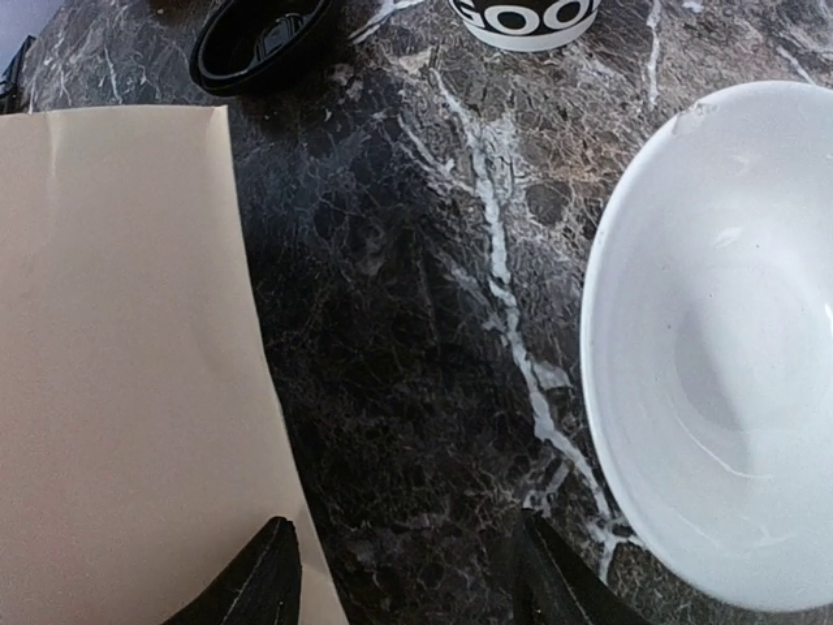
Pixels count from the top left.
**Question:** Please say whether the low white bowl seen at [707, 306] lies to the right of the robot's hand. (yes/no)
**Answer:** Yes

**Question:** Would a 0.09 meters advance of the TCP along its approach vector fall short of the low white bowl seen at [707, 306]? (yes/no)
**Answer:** No

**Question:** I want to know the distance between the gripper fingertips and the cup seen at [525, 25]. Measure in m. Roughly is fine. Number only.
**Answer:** 0.17

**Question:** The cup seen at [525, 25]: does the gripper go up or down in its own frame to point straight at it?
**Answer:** up

